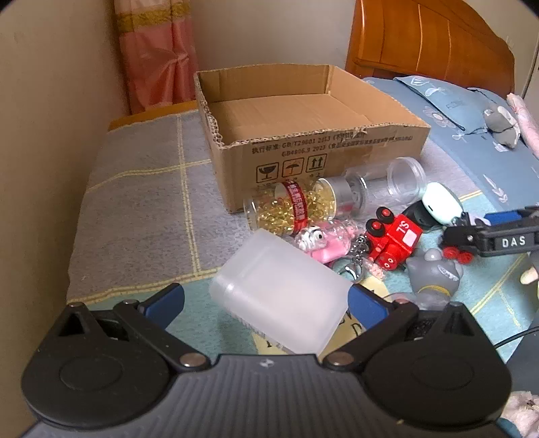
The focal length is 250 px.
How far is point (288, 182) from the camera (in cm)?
20.8
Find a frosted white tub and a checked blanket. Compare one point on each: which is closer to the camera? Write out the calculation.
Frosted white tub: at (280, 300), depth: about 14.8 cm
Checked blanket: at (141, 202), depth: about 24.1 cm
Comparison: 14.8 < 24.1
Answer: frosted white tub
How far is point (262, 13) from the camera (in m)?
0.749
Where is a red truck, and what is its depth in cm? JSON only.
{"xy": [392, 241], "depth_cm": 19.6}
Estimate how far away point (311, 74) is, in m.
0.385
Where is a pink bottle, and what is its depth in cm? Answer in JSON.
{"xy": [323, 241], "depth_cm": 19.7}
